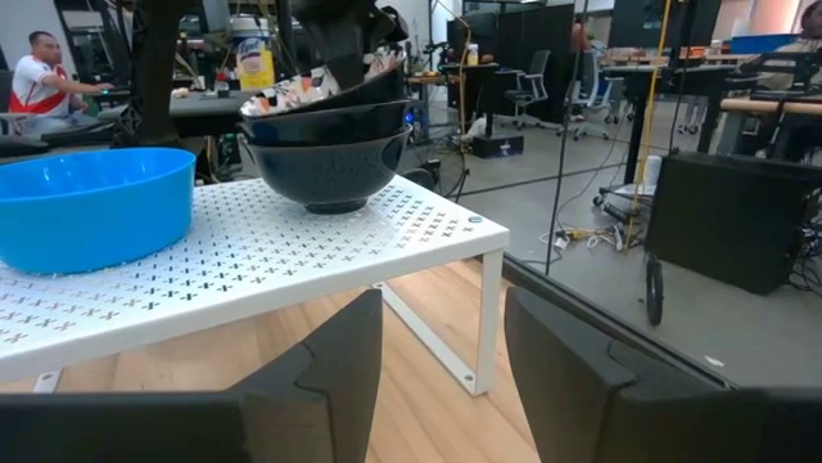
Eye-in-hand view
Horizontal and vertical move so the jaws point at the floral bowls at <319, 129>?
Answer:
6.3 cm to the left / 2.7 cm up
right shift needed to reach the board at <321, 263>? (Y/N)
Answer:
N
Would a 40 cm advance of the TCP along its approach vector fall short of the floral bowls at <319, 129>? (Y/N)
Answer:
N
